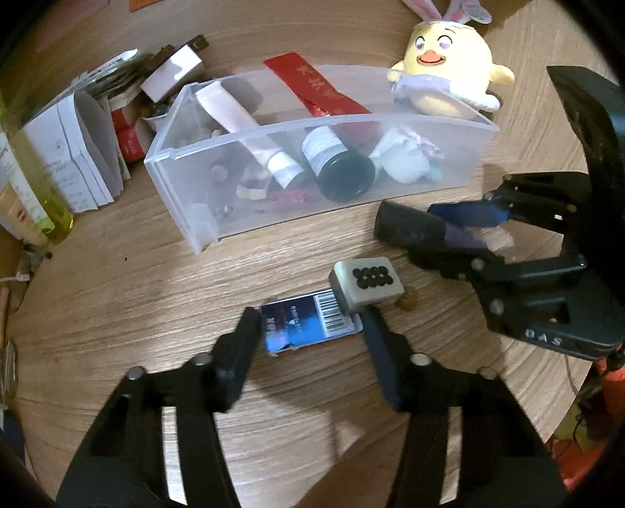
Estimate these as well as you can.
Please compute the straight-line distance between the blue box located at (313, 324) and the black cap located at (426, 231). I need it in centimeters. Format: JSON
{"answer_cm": 8.9}

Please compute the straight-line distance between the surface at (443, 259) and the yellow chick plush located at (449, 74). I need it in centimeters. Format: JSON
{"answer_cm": 28.4}

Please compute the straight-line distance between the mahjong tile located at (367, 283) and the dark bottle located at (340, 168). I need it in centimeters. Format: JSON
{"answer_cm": 7.4}

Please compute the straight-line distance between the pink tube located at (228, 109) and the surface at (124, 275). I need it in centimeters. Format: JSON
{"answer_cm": 16.1}

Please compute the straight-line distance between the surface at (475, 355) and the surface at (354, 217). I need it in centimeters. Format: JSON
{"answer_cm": 12.8}

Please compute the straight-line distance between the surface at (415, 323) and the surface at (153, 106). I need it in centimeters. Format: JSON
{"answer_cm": 33.7}

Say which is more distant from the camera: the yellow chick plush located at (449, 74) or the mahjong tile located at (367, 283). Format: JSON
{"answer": "yellow chick plush"}

